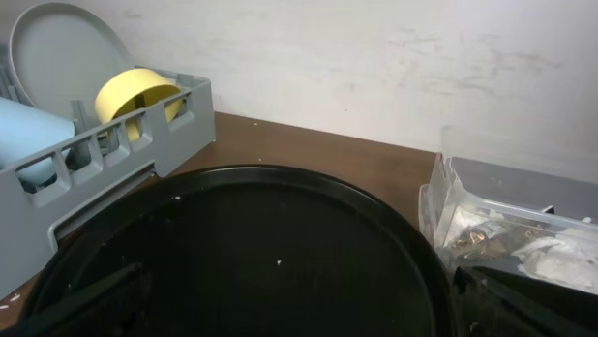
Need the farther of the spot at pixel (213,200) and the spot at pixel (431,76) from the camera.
the spot at pixel (431,76)
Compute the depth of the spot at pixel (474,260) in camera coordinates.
31.7 cm
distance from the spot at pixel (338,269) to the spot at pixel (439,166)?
17.1 cm
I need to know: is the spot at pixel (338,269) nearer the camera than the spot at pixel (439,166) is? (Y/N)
Y
